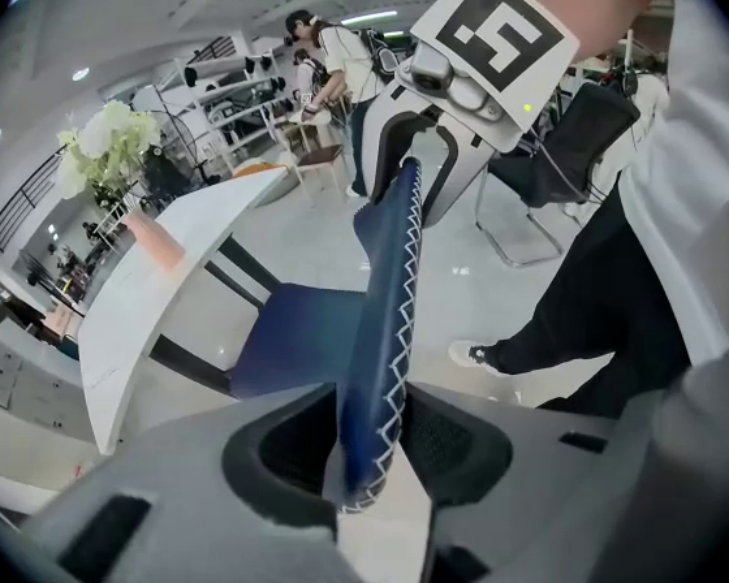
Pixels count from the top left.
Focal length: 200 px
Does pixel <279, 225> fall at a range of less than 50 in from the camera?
No.
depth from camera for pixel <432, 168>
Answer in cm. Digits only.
182.8
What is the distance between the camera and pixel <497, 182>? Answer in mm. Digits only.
1505
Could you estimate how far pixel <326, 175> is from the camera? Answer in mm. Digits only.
2077
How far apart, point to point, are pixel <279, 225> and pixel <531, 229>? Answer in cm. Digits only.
206.8
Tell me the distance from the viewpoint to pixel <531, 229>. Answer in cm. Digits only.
114.5
